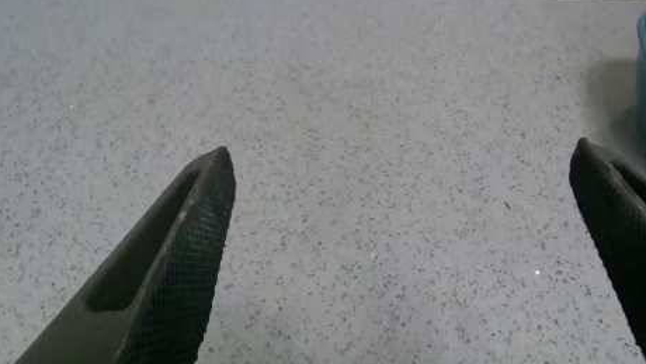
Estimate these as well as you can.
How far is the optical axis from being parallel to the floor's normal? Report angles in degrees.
44

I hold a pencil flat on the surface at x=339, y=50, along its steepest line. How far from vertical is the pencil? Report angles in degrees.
90

